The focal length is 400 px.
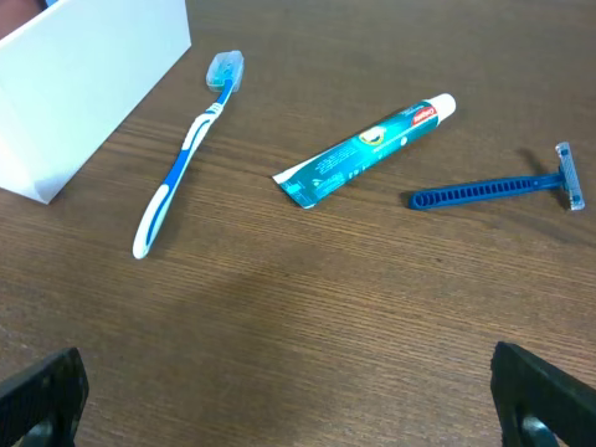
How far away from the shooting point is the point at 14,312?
20.0 centimetres

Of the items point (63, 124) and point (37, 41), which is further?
point (63, 124)

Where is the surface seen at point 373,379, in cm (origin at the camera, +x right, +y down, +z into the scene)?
(3.6, 7.5, 19.6)

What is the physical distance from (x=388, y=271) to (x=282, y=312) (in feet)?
0.213

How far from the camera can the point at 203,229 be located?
0.783 ft

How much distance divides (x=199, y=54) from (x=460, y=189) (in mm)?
238

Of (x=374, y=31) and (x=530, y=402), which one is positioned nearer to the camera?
(x=530, y=402)

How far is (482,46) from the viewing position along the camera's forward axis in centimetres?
37.4

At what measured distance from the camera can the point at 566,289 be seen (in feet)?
0.764

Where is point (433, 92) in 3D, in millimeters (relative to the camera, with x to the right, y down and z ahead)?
(110, -106, 330)

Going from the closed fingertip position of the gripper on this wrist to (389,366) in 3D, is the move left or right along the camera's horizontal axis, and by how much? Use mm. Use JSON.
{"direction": "right", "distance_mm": 50}

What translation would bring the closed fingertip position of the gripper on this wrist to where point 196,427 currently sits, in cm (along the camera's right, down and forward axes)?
(-4.0, 5.7, 8.3)

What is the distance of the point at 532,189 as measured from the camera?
26.9 centimetres

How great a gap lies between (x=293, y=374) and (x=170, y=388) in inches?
2.30

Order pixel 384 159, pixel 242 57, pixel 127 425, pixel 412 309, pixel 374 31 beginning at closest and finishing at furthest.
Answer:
pixel 127 425
pixel 412 309
pixel 384 159
pixel 242 57
pixel 374 31

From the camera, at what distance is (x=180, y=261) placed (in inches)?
8.85

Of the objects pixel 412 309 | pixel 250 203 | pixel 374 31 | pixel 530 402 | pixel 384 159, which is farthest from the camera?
pixel 374 31

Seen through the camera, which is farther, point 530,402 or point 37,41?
point 37,41

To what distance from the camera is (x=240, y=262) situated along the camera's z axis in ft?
0.745

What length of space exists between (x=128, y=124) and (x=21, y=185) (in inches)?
3.34

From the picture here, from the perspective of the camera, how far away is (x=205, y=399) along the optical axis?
0.606 feet

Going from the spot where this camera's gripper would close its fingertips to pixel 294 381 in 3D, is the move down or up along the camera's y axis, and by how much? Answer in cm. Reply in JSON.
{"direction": "down", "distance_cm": 4.1}

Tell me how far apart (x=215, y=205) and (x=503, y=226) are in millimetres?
179

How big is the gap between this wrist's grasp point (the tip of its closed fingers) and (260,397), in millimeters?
104

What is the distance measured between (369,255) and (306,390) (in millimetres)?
85

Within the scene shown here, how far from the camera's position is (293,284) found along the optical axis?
0.222 m

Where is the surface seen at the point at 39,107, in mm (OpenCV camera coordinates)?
(-139, -62, 207)
